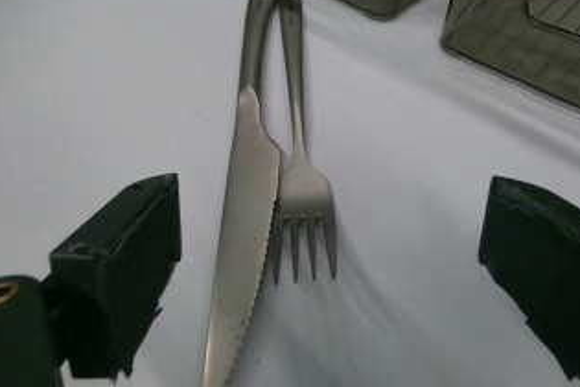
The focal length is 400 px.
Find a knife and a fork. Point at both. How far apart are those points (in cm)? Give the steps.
Knife: pixel (255, 163), depth ≈ 15.9 cm
Fork: pixel (306, 199), depth ≈ 14.9 cm
Difference in the image plane ≈ 2.4 cm
Depth difference = 15.9 − 14.9 = 1.0 cm
Distance = √(difference in the image plane² + depth difference²) = √(2.4² + 1.0²) = 2.6 cm
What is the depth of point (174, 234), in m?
0.086
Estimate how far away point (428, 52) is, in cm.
20.2
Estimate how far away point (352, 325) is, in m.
0.123
